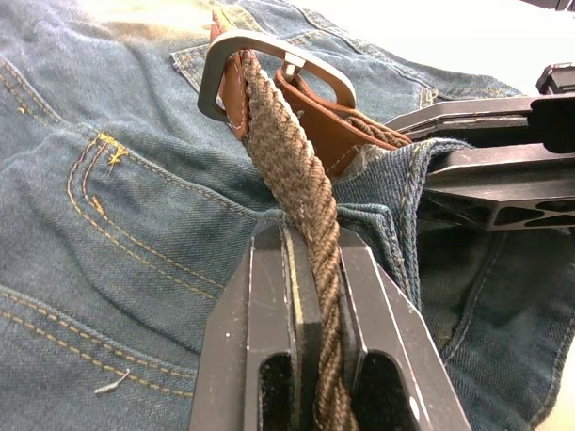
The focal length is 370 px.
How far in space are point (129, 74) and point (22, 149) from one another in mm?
78

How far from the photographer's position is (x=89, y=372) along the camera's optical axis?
114mm

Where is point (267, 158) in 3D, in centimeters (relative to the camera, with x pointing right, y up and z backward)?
(-0.5, 1.4, -9.1)

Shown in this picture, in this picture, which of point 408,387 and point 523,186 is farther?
point 523,186

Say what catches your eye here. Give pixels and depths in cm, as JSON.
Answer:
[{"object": "denim shorts", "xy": [102, 210], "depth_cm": 14.1}, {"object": "braided belt", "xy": [294, 182], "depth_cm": 8.1}]

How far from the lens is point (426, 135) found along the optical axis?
0.127 metres

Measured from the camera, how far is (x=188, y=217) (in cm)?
13.8

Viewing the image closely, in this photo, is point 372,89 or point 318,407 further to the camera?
point 372,89

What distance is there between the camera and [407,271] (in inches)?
3.71

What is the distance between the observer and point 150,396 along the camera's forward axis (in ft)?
0.367

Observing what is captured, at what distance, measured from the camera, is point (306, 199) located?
0.254 ft

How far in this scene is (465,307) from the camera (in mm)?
142

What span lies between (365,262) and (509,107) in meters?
0.090

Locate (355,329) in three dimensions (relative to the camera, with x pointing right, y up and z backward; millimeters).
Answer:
(11, -18, -59)

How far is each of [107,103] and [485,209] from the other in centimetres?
17.9

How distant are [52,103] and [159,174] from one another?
0.264 feet

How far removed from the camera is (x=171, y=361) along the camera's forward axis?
11.7 centimetres

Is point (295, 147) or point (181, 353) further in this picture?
point (181, 353)
